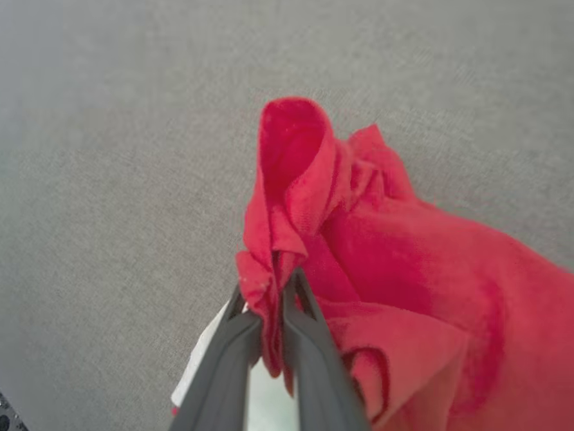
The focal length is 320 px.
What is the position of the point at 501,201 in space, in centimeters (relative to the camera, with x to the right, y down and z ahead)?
(11.4, -0.7, 17.3)

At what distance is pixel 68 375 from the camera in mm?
197

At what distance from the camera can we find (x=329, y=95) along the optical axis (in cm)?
21.2

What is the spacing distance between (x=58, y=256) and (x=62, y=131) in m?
0.109

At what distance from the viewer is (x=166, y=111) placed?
0.766 ft

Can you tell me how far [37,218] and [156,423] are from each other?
0.591ft

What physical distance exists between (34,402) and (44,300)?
0.068 metres

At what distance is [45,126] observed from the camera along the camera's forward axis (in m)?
0.260

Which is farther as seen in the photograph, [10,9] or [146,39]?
[10,9]

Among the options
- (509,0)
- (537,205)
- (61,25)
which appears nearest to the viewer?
(537,205)

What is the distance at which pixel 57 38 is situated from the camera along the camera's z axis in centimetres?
30.6

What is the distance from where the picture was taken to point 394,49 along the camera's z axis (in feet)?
0.721

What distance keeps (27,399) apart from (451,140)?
1.060ft

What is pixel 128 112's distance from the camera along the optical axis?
0.242m

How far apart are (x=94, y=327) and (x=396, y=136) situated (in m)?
0.229

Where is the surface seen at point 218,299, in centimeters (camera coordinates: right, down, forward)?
(-4.1, 5.0, 18.5)

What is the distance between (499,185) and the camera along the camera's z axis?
175 millimetres

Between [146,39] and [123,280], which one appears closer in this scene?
[123,280]

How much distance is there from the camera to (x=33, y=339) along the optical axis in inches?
8.29

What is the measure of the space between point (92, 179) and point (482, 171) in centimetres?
26.0

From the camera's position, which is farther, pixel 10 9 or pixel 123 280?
pixel 10 9

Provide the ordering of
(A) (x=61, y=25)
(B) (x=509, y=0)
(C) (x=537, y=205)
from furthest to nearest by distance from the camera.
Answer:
1. (A) (x=61, y=25)
2. (B) (x=509, y=0)
3. (C) (x=537, y=205)

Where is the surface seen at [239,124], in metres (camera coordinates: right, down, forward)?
(-0.033, -0.063, 0.217)
